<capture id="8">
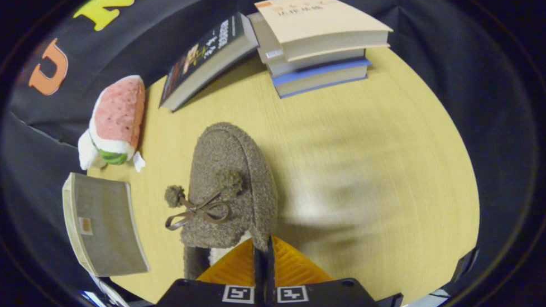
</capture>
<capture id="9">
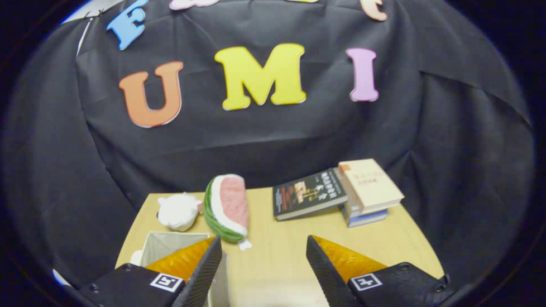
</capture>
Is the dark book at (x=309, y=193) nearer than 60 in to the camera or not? yes
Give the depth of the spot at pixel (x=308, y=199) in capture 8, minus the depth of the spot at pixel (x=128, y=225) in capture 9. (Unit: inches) -20.8 in
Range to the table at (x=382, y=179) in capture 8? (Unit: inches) 7.9 in
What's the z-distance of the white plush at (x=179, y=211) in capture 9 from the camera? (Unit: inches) 20.9 in
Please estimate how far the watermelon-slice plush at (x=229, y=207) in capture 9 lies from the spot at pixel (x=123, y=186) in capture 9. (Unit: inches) 31.9 in
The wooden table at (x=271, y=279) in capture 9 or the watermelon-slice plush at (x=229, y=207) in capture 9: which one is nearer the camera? the wooden table
